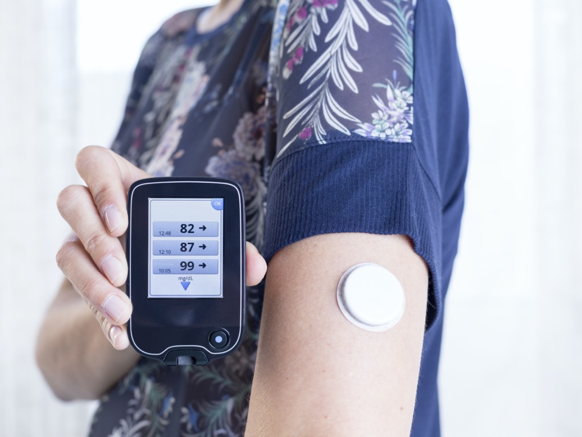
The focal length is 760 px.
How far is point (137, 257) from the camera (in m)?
0.398
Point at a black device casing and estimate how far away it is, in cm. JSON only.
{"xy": [185, 315], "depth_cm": 40.2}
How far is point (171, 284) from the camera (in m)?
0.400
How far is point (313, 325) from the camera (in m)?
0.362
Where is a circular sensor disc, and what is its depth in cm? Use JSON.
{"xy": [371, 297], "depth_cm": 34.6}
